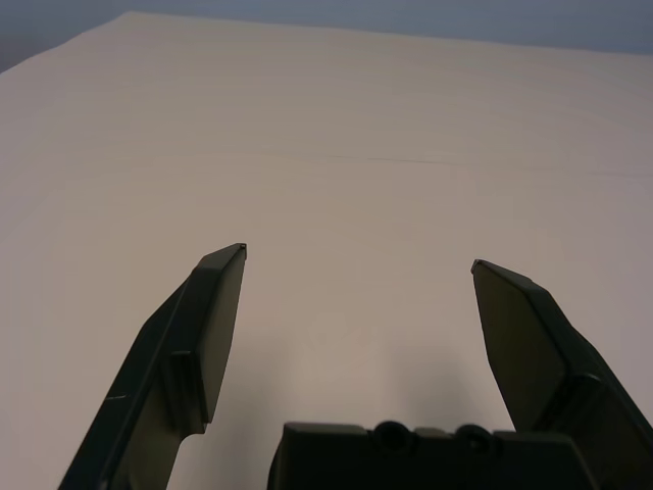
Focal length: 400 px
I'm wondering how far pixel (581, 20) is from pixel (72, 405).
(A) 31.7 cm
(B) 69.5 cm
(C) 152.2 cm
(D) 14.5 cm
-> (B) 69.5 cm
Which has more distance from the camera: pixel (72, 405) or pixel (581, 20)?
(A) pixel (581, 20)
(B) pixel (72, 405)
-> (A) pixel (581, 20)
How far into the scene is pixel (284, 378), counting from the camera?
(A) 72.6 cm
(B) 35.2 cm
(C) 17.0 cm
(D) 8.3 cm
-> (C) 17.0 cm
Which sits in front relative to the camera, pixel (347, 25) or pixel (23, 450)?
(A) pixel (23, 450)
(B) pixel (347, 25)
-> (A) pixel (23, 450)
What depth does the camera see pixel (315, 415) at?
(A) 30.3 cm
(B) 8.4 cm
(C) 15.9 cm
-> (C) 15.9 cm
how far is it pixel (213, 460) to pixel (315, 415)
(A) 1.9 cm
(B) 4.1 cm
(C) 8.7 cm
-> (B) 4.1 cm
